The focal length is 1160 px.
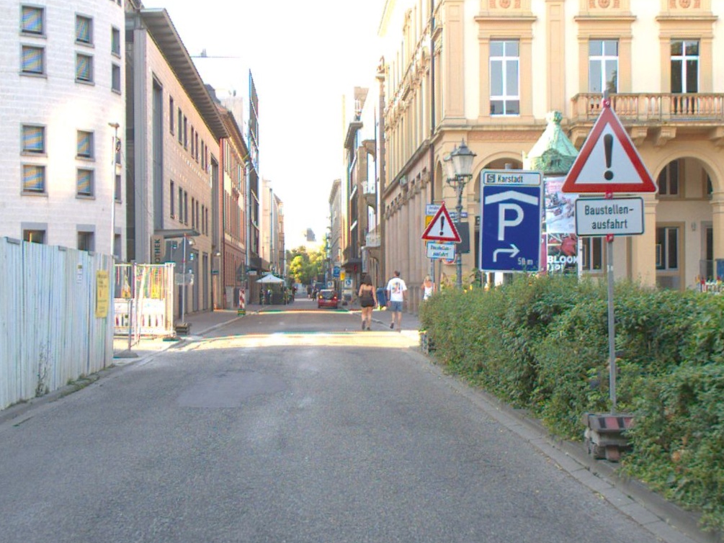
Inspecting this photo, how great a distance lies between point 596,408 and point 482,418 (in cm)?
381

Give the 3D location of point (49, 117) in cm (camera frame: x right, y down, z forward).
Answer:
(-1007, -472, 3728)

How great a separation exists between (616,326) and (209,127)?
65.0 meters

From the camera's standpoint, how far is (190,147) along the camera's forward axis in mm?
60714

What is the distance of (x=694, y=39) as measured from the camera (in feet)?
150

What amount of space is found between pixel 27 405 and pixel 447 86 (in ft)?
106

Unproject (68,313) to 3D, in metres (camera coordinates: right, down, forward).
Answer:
(-4.45, 0.61, 17.56)

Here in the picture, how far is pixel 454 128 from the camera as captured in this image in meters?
44.9

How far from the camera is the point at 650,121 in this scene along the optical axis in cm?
4454

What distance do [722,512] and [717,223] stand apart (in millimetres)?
40274

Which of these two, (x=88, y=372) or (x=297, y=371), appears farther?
(x=297, y=371)

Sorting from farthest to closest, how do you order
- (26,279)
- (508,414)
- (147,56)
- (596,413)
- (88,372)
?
(147,56) > (88,372) > (26,279) > (508,414) > (596,413)

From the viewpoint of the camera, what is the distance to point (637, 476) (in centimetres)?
889

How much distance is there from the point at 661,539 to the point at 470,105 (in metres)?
38.7

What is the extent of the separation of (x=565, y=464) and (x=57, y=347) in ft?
29.3

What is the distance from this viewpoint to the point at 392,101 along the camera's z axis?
70.4 m

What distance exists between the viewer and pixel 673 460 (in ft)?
28.8

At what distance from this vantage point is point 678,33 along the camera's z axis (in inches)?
1796

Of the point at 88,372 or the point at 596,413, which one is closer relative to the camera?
the point at 596,413

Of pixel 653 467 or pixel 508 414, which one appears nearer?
pixel 653 467

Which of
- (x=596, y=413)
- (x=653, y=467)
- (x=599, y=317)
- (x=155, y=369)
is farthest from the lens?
(x=155, y=369)

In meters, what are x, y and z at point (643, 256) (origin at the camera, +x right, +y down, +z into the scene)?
(10.94, -0.58, 45.54)

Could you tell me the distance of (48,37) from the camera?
37.2m
